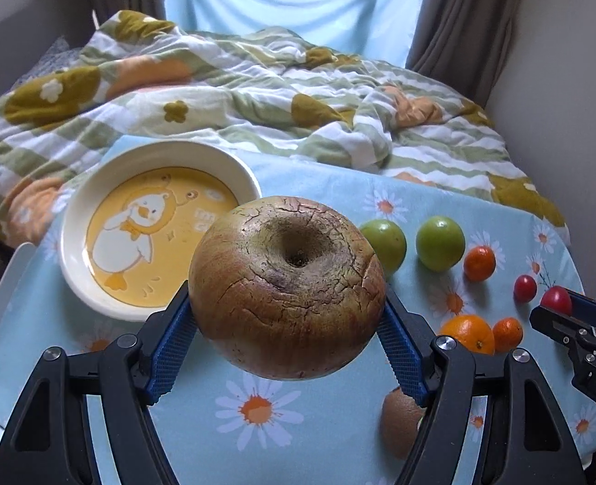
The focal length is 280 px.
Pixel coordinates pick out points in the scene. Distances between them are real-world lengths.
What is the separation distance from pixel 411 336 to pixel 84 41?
1.704 metres

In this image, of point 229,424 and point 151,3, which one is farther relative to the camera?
point 151,3

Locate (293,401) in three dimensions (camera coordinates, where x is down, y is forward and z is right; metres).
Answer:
(0.121, 0.190, -0.002)

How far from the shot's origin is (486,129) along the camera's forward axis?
79.7 cm

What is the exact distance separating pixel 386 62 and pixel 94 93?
3.786ft

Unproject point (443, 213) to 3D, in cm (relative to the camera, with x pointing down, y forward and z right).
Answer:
(-3.2, 31.6, 18.0)

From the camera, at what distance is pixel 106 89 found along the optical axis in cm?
57.8

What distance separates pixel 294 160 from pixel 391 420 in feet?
0.953

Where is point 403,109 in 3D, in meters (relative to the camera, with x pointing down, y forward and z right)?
(-0.388, 0.737, 0.321)

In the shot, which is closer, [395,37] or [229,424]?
[229,424]

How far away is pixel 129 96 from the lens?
584mm

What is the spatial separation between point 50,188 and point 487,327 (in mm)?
818

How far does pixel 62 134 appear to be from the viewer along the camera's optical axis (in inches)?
19.68

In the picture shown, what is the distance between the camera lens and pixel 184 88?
623 millimetres

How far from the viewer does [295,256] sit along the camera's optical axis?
92 mm

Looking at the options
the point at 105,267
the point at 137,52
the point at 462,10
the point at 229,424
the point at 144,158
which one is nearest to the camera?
the point at 229,424

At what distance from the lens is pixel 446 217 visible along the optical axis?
247 mm

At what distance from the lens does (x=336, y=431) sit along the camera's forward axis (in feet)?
0.589

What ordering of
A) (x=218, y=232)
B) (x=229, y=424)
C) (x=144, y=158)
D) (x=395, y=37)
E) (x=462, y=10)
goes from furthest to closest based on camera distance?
(x=395, y=37)
(x=462, y=10)
(x=144, y=158)
(x=229, y=424)
(x=218, y=232)

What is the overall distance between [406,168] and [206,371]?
1.968ft

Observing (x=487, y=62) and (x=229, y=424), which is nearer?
(x=229, y=424)

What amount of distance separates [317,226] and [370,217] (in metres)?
0.213

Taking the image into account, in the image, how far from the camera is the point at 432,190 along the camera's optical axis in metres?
0.338
